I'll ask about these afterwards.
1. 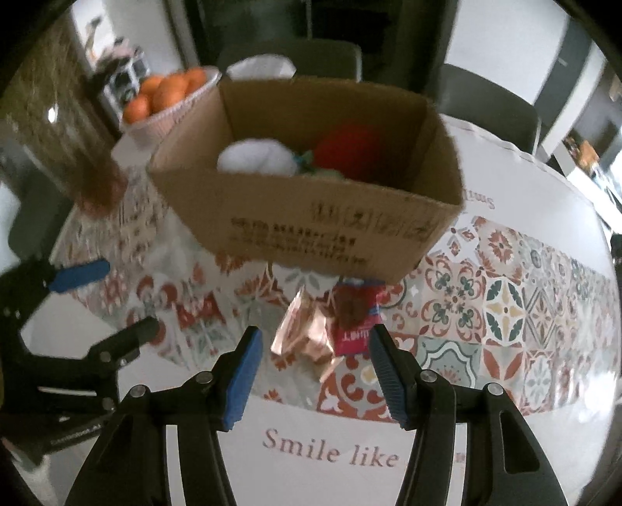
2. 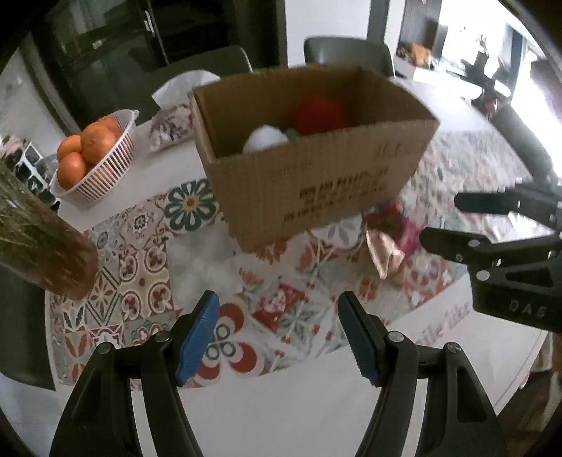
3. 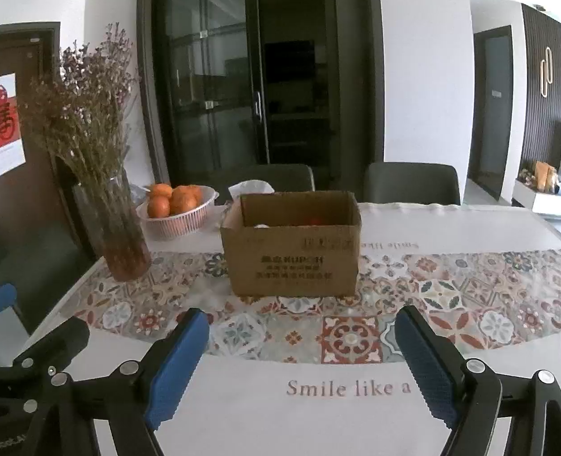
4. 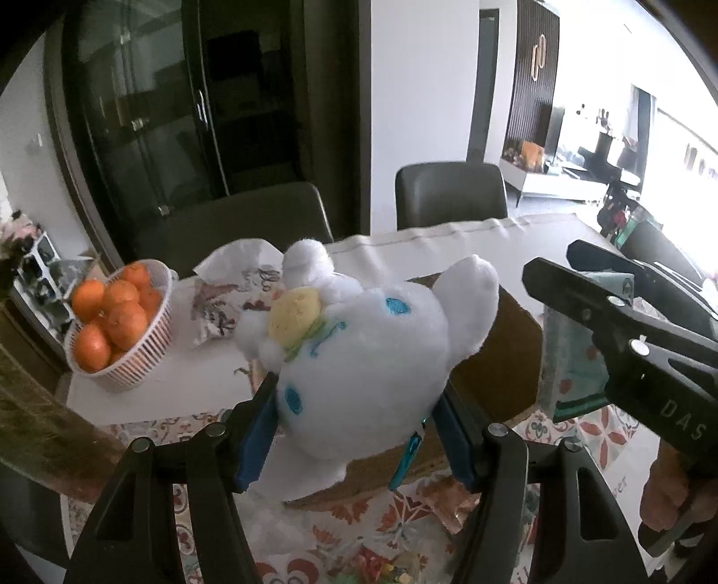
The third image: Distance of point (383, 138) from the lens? 59 inches.
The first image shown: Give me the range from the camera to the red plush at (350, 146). 9 inches.
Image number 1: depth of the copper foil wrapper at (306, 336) 8 inches.
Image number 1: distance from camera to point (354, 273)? 10 inches.
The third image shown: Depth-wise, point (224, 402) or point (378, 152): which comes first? Point (224, 402).
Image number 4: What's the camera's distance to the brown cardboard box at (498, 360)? 10 inches.
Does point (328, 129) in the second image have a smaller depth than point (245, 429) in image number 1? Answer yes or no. No.
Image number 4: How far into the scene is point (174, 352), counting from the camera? 14 inches.
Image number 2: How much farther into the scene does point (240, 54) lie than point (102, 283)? 6 inches.
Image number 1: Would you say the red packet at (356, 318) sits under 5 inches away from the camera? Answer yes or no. No.
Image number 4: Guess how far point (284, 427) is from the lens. 4 inches.
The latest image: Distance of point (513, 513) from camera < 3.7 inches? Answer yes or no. Yes.
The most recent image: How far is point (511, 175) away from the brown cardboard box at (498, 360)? 104 inches.
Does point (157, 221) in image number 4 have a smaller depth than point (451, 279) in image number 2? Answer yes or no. No.
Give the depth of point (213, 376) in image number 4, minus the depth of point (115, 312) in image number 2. 4 inches.
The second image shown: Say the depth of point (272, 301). 9 inches.
